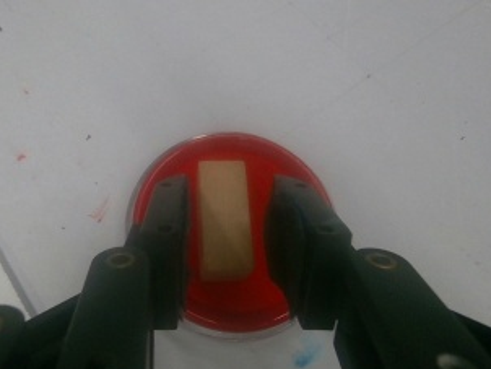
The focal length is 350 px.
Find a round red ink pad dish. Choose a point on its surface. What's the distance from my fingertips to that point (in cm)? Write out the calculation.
Where the fingertips would meet: pixel (228, 215), depth ≈ 11.2 cm
Round red ink pad dish: pixel (238, 308), depth ≈ 12.0 cm
Forward = object depth - fingertip depth = 12.0 - 11.2 = 0.8 cm
Right of the fingertips ≈ 0.4 cm
Down from the fingertips ≈ 3.2 cm
Distance = √(forward² + right² + down²) = √(0.8² + 0.4² + 3.2²) = 3.3 cm
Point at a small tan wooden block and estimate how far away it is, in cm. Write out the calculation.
Pixel: (226, 264)
Edge pixels: (224, 161), (227, 279)
Span in pixels = √((227 - 224)² + (279 - 161)²) = 118 px
Physical span ≈ 3.4 cm
Depth = focal length × physical span / span in pixels = 350 × 3.4 / 118 = 10.1 cm
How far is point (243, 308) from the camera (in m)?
0.120
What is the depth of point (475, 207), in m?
0.157
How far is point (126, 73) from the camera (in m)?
0.170
